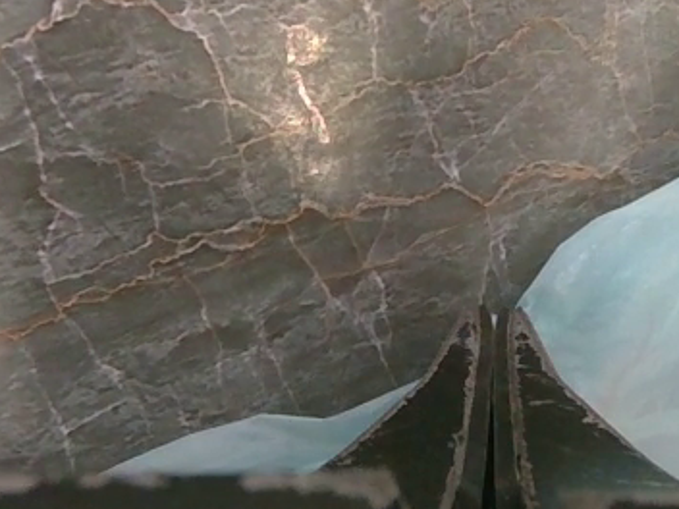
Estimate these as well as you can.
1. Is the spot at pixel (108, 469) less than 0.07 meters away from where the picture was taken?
No
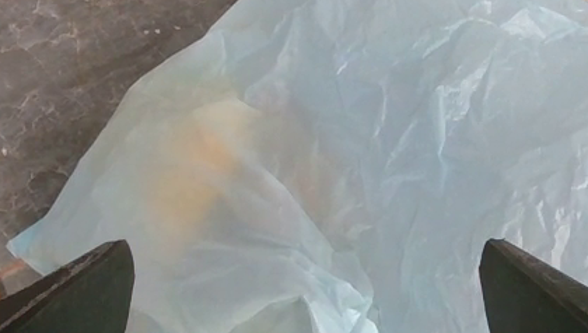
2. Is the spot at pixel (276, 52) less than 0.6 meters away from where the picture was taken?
Yes
